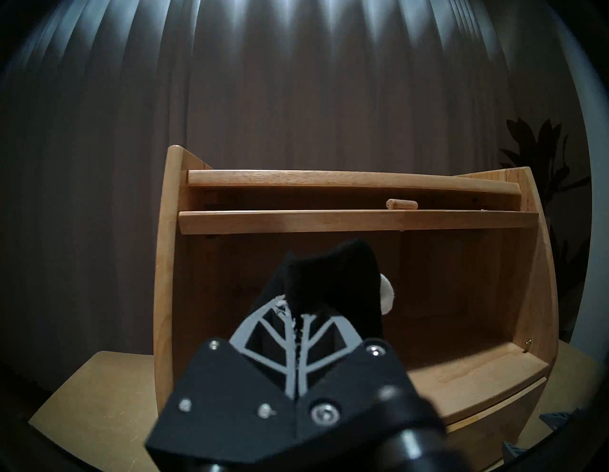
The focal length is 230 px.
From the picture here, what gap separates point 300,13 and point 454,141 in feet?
3.411

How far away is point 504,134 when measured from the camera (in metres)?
1.156

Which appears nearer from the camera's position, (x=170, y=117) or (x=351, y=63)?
(x=170, y=117)

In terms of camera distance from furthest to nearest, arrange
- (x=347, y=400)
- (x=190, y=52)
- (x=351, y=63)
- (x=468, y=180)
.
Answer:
(x=351, y=63), (x=190, y=52), (x=468, y=180), (x=347, y=400)

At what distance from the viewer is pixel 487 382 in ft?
0.623

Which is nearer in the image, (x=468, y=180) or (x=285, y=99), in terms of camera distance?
(x=468, y=180)

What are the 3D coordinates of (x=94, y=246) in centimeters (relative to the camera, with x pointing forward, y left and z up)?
(91.9, 94.5, -5.5)

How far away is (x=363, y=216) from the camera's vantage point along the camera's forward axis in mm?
191

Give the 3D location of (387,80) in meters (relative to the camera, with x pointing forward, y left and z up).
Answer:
(1.075, -0.433, 0.778)

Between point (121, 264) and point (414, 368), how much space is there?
117.8cm

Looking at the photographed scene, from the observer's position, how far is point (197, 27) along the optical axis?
36.56 inches

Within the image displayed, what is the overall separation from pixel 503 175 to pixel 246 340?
1.168ft

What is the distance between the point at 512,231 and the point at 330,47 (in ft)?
4.020

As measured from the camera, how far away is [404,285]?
492mm

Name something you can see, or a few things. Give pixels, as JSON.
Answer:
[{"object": "socks", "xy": [333, 284]}]

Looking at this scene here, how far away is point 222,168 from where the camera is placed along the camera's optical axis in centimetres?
100.1

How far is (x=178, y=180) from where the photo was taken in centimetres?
18.8

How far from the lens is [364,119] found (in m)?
1.077
